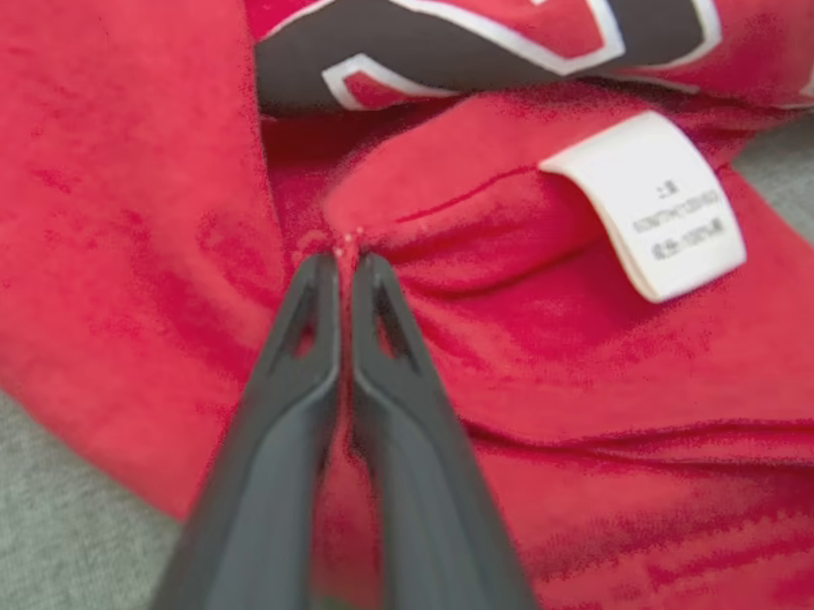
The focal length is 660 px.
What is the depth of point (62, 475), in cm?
9.8
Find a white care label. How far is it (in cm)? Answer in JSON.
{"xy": [639, 169], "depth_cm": 10.7}
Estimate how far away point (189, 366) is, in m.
0.099
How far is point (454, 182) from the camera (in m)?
0.111
